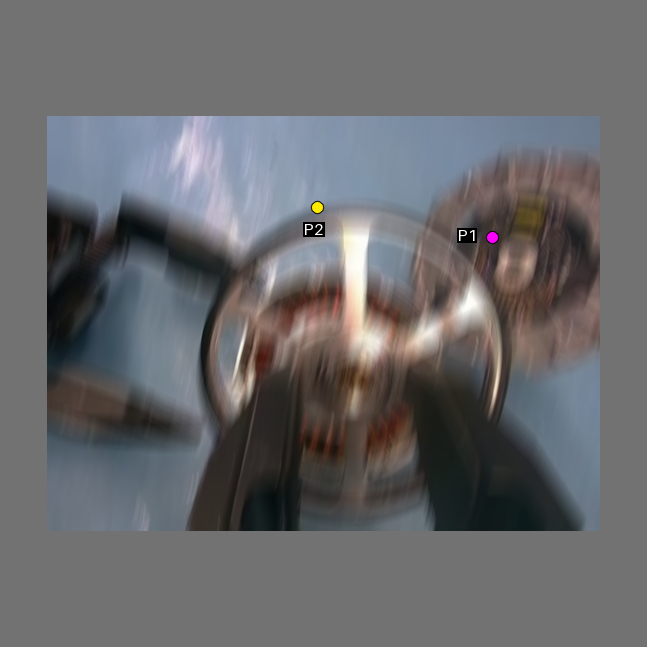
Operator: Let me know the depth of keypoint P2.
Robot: 255 mm
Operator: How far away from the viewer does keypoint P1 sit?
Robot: 175 mm
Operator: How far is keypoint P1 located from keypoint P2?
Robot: 120 mm
